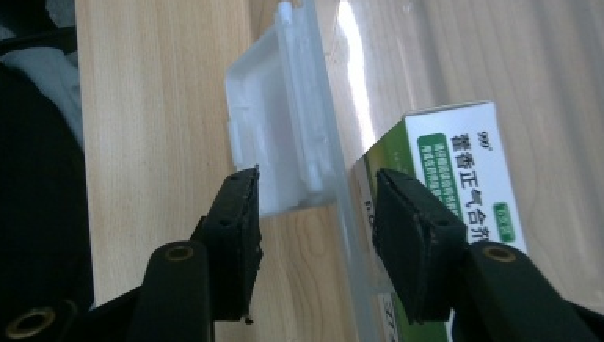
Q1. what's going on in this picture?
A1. a black gripper is reaching down over the edge of a clear plastic container on a wooden surface, with a green and white box with chinese writing by its right finger.

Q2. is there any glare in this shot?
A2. yes, there's a bright streak of reflected light on the clear plastic near the top.

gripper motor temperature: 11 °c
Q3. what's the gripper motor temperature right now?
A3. it's reading 11 °c.

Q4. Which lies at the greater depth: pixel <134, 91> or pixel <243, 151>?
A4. pixel <134, 91>

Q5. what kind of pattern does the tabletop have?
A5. it has a light brown wood grain pattern.

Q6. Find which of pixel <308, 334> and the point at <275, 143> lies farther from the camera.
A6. pixel <308, 334>

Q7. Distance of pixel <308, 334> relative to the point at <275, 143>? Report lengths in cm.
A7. 11.4

